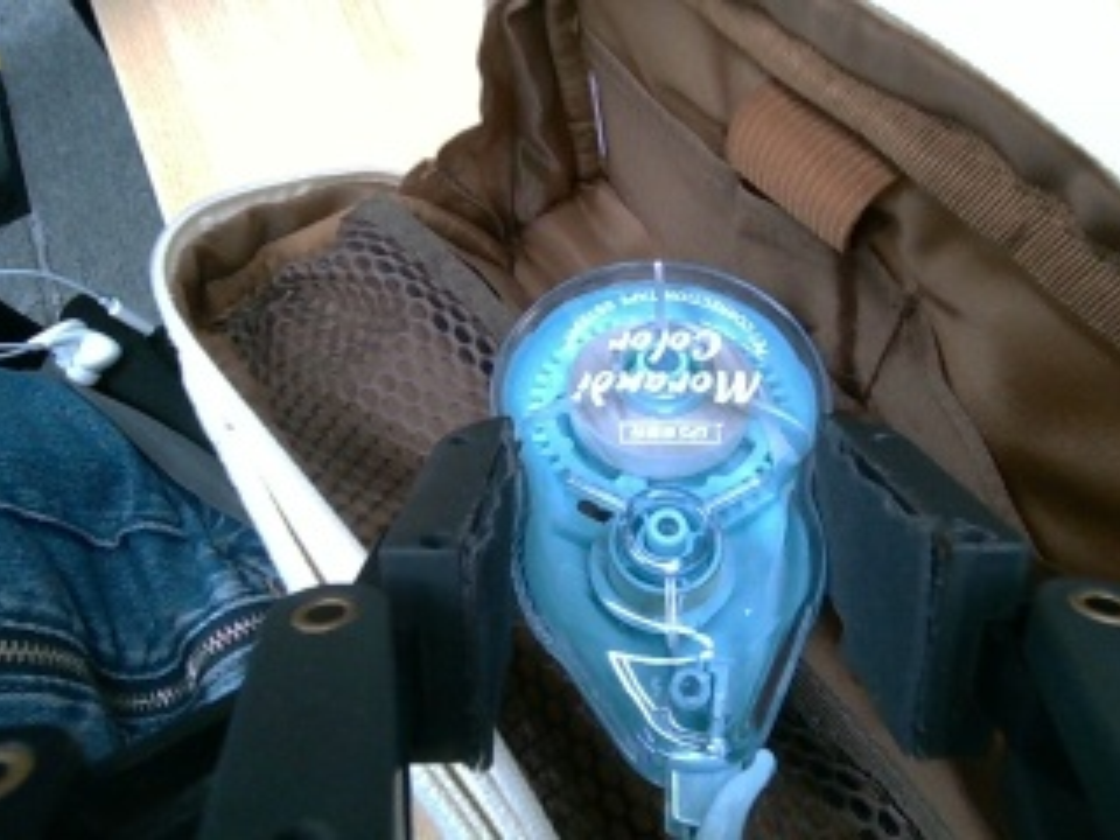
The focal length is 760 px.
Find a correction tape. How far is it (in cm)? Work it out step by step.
Location: (659, 390)
Endpoints: (659, 264), (659, 785)
Size in pixels = 785 − 264 = 521 px
Physical size ≈ 6.3 cm
Depth = focal length × physical size / size in pixels = 760 × 6.3 / 521 = 9.2 cm
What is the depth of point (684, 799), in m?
0.08
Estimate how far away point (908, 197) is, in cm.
10.1
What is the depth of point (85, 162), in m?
1.16
